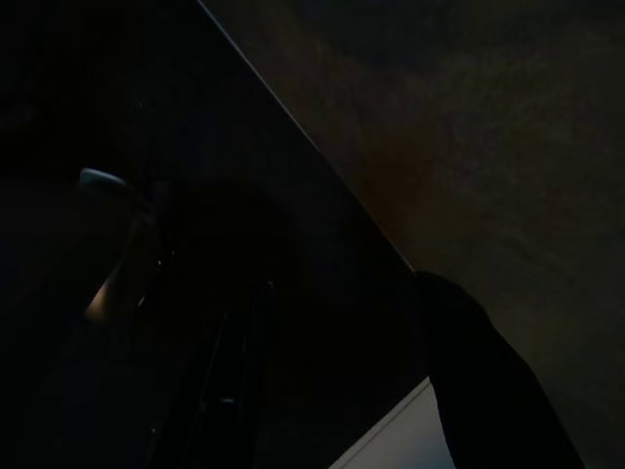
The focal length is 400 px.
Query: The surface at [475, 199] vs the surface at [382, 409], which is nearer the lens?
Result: the surface at [475, 199]
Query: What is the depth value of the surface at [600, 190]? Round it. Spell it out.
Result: twenty-one centimetres
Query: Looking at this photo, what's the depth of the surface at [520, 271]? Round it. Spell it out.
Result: thirty-six centimetres
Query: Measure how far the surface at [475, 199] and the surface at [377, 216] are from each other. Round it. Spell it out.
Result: twenty-seven centimetres
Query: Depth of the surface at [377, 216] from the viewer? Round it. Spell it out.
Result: fifty-eight centimetres
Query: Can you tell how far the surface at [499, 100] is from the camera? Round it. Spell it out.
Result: twenty-two centimetres
